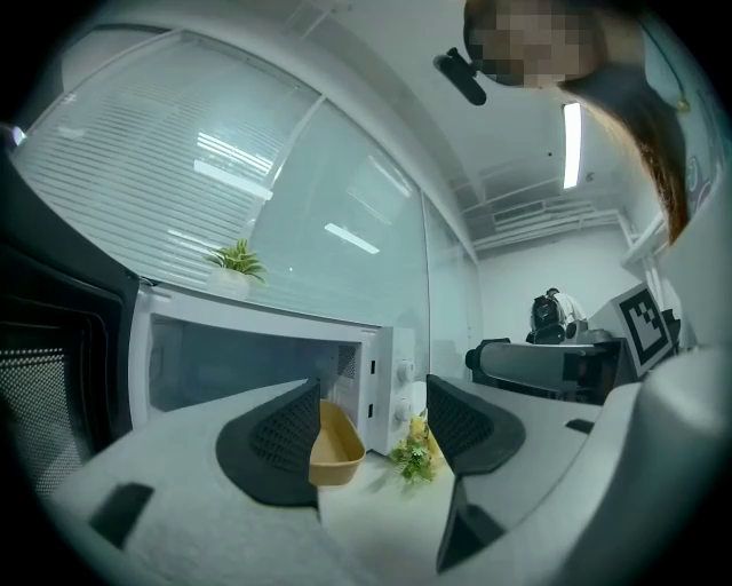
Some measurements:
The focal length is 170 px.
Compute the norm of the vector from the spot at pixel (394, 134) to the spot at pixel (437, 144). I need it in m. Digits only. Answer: 1.10
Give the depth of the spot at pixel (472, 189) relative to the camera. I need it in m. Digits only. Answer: 2.31
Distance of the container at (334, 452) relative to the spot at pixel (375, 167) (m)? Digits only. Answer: 1.28
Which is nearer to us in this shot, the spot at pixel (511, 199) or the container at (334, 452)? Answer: container at (334, 452)
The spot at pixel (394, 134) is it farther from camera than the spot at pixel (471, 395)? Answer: Yes.
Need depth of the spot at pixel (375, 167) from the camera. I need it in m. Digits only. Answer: 0.95
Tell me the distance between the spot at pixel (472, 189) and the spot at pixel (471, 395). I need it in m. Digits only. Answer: 3.27
